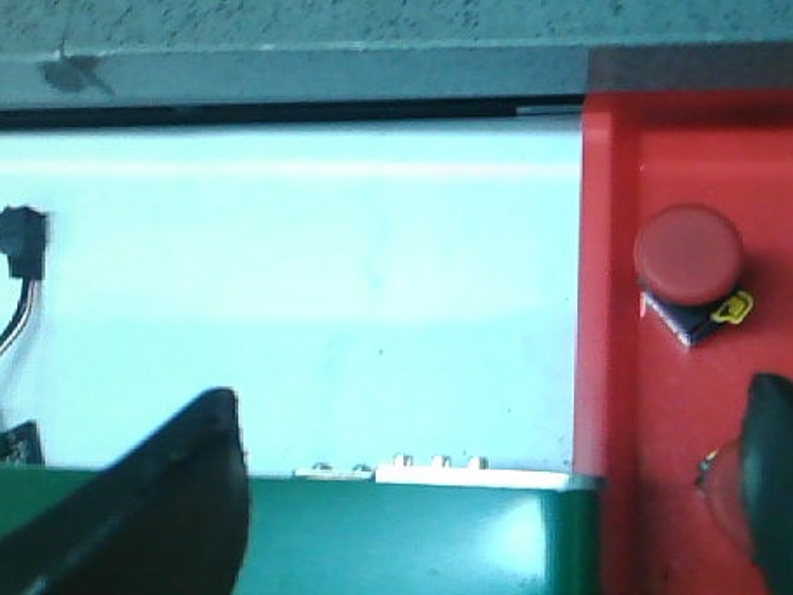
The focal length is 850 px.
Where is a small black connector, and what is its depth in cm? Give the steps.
Pixel: (19, 225)
Edge pixels: (20, 207), (20, 277)
Size in the image = 277 - 207 = 70 px
Physical size: about 3.6 cm
Distance from the camera = focal length * physical size / size in the image = 850 * 3.6 / 70 = 43.7 cm
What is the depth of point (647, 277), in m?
0.305
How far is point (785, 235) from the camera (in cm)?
37.3
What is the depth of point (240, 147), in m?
0.448
